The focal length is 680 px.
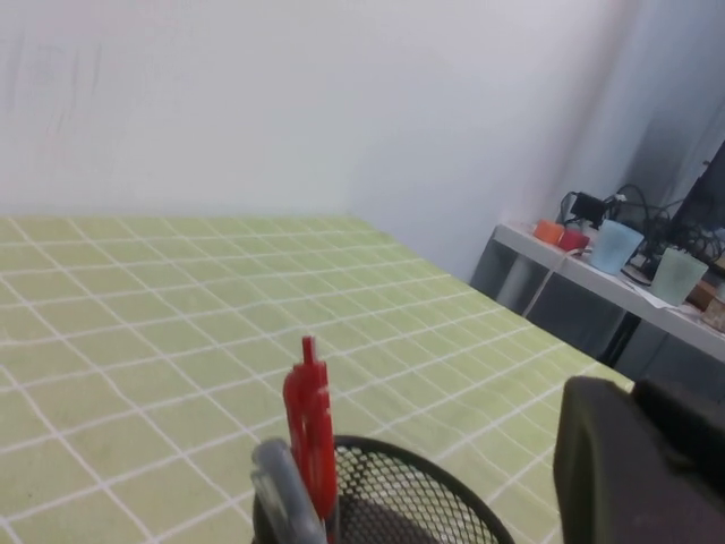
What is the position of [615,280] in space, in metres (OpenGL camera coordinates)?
(0.441, 0.002, -1.169)

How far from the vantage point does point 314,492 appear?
0.611ft

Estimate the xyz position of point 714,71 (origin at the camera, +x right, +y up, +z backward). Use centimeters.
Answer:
(90.6, 53.0, -174.6)

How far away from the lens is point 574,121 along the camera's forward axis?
1271 millimetres

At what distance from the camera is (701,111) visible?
6.024 ft

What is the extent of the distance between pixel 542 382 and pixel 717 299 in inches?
24.96

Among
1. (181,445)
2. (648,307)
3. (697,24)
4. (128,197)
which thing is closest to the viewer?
(181,445)

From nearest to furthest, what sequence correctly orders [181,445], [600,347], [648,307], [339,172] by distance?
[181,445] → [339,172] → [648,307] → [600,347]

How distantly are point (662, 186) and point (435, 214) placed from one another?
1127 millimetres

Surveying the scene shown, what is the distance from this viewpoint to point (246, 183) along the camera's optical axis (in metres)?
0.720

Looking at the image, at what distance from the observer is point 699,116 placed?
1.852 metres

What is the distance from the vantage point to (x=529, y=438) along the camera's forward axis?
1.676 ft

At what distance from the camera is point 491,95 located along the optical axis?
1007mm

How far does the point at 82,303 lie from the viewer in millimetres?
462

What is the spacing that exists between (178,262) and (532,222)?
940mm

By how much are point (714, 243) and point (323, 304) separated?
928 millimetres

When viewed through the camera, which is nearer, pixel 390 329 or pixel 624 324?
pixel 390 329

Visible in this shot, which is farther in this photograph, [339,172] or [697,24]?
[697,24]

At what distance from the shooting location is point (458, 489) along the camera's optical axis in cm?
22.8

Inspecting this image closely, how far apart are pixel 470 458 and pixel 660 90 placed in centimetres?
132.9

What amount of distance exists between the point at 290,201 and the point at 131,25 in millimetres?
286

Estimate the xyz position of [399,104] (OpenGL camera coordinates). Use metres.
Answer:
(0.055, 0.219, -0.851)

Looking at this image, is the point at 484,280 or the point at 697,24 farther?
the point at 697,24
